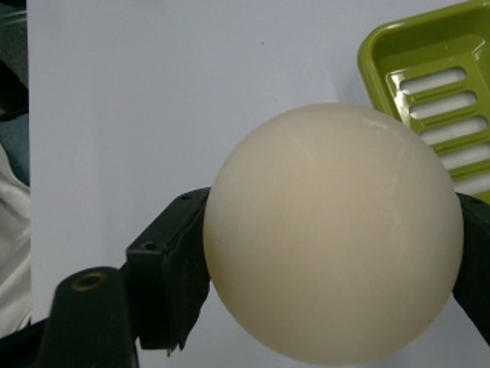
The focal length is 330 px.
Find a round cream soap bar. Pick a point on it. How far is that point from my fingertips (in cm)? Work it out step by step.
Where the fingertips would meet: pixel (318, 209), depth ≈ 11.2 cm
Round cream soap bar: pixel (334, 232), depth ≈ 6.4 cm
Ahead = object depth - fingertip depth = 6.4 - 11.2 = -4.8 cm
Right of the fingertips ≈ -0.1 cm
Down from the fingertips ≈ 0.1 cm
Distance = sqrt(ahead^2 + right^2 + down^2) = sqrt((-4.8)^2 + (-0.1)^2 + 0.1^2) = 4.8 cm
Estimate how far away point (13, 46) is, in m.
0.954
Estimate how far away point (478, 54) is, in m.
0.203
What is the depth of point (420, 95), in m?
0.201
